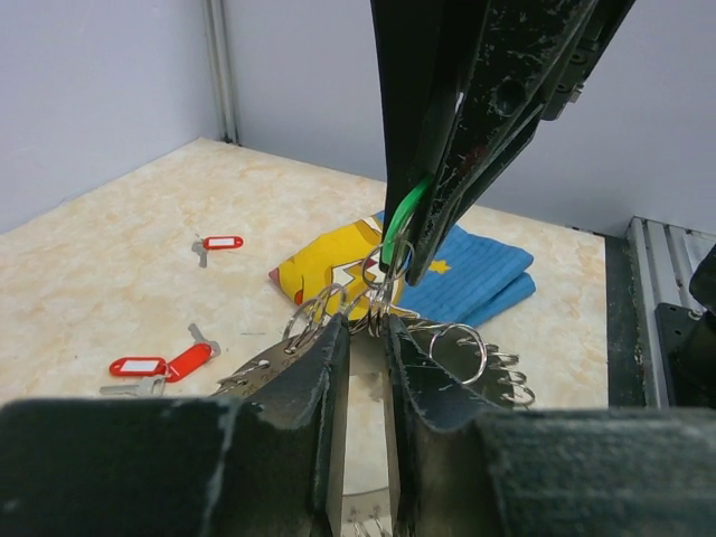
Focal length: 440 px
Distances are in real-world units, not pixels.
point-to-point distance point (x=205, y=274)–point (x=478, y=41):
0.45 metres
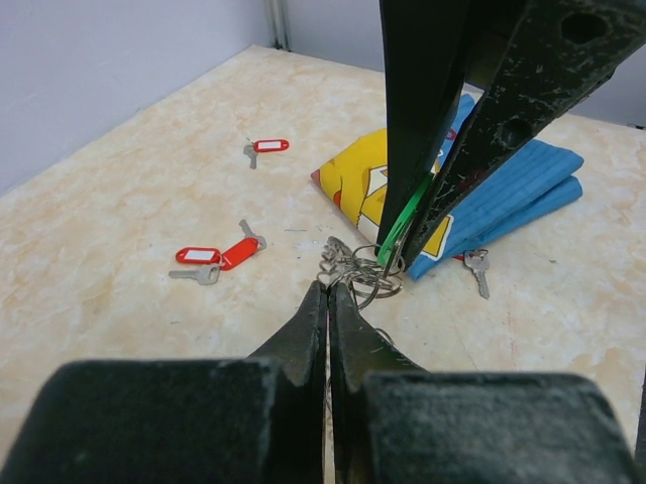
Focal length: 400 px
point-to-point distance point (x=528, y=148)–point (x=147, y=98):
0.57 metres
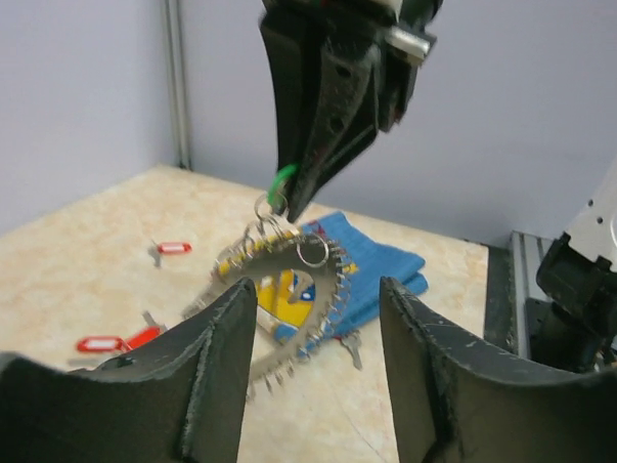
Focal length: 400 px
point-to-point distance point (x=174, y=279)–point (x=443, y=418):
0.53 metres
